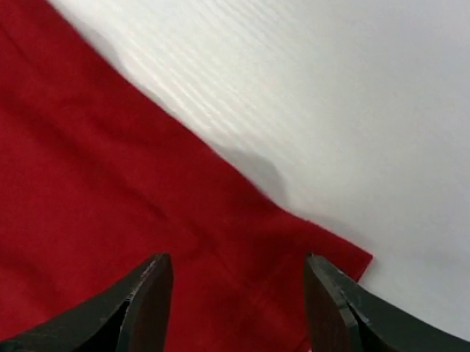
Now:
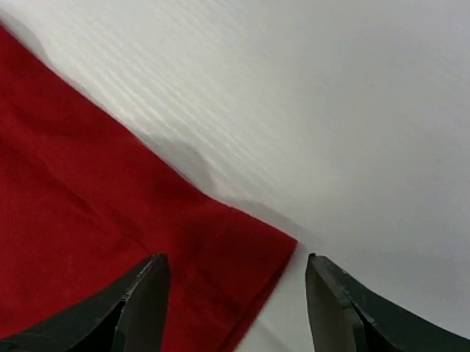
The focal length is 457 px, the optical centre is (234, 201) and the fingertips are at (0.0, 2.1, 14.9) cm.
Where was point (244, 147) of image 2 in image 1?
[317, 161]
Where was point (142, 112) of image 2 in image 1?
[218, 125]
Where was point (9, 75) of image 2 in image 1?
[87, 84]
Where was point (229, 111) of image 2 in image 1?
[304, 126]
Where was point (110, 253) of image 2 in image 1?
[184, 261]
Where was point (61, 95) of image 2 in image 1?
[137, 105]
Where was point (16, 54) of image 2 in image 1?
[94, 65]
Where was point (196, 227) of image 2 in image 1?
[271, 238]
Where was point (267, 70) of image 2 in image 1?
[341, 86]
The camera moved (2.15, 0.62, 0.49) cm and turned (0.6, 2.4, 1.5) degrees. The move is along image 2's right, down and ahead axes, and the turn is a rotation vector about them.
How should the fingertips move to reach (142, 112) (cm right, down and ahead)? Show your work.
In image 1: (218, 125)
Lens distortion: small
With the camera's turn undone = (218, 125) rotated by (-0.6, -2.4, -1.5) degrees = (197, 130)
Shift in x = 197 - 142 = 55 px
Pixels from centre = 197 - 234 = -37 px
Depth = (focal length * move right - pixels from centre * move ahead) / shift = (457 * 2.15 - (-37) * 0.49) / 55 = (982.55 - (-18.13)) / 55 = 1000.68 / 55 = 18.2 cm
Right of the camera = (x - centre x) * depth / focal length = (142 - 234) * 18.2 / 457 = -3.7 cm
Down from the camera = (y - centre y) * depth / focal length = (112 - 201) * 18.2 / 457 = -3.5 cm
From the fingertips = (right, down, depth) - fingertips = (-3.7, -3.5, 18.2) - (0.0, 2.1, 14.9) = (-3.7, -5.6, 3.3) cm
Between the fingers? no
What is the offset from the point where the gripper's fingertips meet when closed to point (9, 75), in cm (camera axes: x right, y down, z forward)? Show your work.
In image 1: (87, 84)
Lens distortion: small
With the camera's turn undone = (87, 84) rotated by (-0.6, -2.4, -1.5) degrees = (63, 92)
Shift in x = 63 - 9 = 54 px
Pixels from centre = 63 - 234 = -171 px
Depth = (focal length * move right - pixels from centre * move ahead) / shift = (457 * 2.15 - (-171) * 0.49) / 54 = (982.55 - (-83.79)) / 54 = 1066.34 / 54 = 19.7 cm
Right of the camera: about -9.8 cm
Down from the camera: about -5.5 cm
From the fingertips = (right, down, depth) - fingertips = (-9.8, -5.5, 19.7) - (0.0, 2.1, 14.9) = (-9.8, -7.6, 4.8) cm
Between the fingers? no
